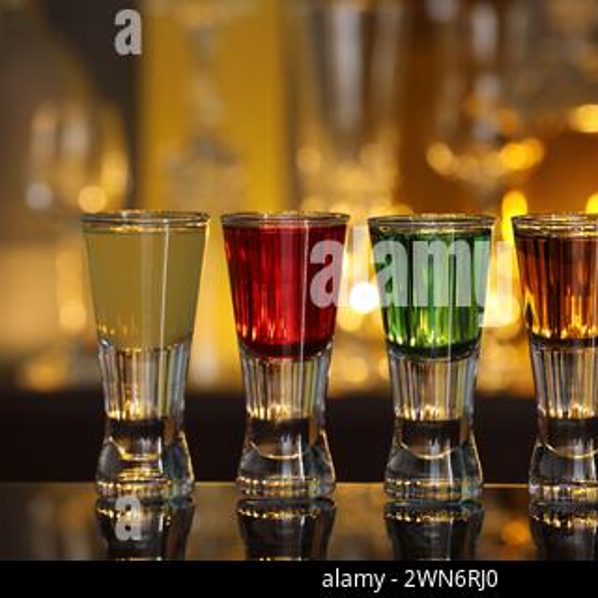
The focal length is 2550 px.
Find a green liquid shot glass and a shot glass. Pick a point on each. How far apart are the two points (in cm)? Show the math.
Green liquid shot glass: pixel (146, 346), depth ≈ 92.7 cm
Shot glass: pixel (576, 348), depth ≈ 91.6 cm
Difference across the image ≈ 15.6 cm
Depth difference = 92.7 - 91.6 = 1.1 cm
Straight-line distance = √(difference across the image² + depth difference²) = √(15.6² + 1.1²) = 15.6 cm
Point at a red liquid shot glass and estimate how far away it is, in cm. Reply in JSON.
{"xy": [286, 344], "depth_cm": 92.7}
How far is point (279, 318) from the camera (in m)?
0.919
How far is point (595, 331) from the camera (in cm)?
91.7
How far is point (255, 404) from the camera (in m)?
0.934
